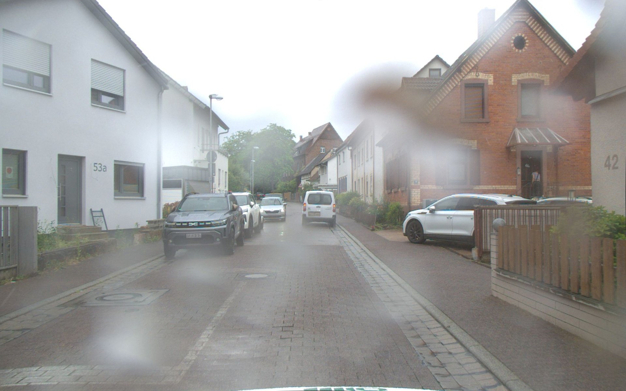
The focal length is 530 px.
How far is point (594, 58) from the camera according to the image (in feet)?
26.6

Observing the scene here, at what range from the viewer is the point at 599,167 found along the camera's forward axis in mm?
7981

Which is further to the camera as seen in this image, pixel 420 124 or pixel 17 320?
pixel 420 124

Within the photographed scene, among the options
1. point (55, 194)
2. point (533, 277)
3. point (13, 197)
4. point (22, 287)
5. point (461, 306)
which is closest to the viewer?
point (533, 277)

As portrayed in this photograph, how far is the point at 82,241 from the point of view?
49.3ft

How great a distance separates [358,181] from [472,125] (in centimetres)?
2467

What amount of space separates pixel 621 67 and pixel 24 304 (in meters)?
9.30

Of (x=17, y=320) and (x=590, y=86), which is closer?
(x=17, y=320)

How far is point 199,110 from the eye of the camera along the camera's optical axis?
37007 mm

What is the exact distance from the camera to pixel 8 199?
562 inches

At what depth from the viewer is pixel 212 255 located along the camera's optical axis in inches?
563

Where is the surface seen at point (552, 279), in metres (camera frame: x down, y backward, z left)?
(0.97, -6.11, -2.72)

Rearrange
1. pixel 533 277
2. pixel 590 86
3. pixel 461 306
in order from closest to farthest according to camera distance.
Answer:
pixel 533 277, pixel 461 306, pixel 590 86

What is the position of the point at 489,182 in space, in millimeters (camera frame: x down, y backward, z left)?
(-417, -23966, -7786)

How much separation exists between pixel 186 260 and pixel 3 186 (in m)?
5.48

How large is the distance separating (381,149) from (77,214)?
77.5ft

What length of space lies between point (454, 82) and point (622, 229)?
17782 mm

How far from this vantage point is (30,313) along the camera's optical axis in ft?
24.0

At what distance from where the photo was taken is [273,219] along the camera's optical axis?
32.3m

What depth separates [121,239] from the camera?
16976 millimetres

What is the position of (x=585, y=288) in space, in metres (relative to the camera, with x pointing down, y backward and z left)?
(0.95, -5.43, -2.76)

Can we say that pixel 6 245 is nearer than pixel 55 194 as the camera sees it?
Yes

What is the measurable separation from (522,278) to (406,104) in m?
19.7
